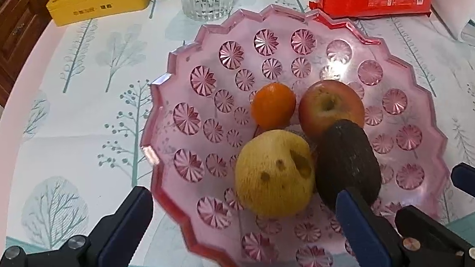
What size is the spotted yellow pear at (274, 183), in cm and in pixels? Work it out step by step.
Real size ≈ 6.7 cm
Opposite edges: (273, 130), (275, 218)
Size in the image = √((275 − 273)² + (218 − 130)²) = 88 px
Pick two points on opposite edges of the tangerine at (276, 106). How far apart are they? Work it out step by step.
Real size ≈ 4.2 cm
Opposite edges: (250, 106), (295, 106)
Size in the image = 295 − 250 = 45 px
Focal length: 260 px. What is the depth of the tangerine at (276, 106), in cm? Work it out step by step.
Depth = focal length × real size ÷ size in the image = 260 × 4.2 ÷ 45 = 24.3 cm
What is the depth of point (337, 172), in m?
0.180
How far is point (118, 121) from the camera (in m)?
0.262
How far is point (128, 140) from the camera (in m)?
0.252
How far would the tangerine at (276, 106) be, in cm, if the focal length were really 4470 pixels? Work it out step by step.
Depth = focal length × real size ÷ size in the image = 4470 × 4.2 ÷ 45 = 417.2 cm
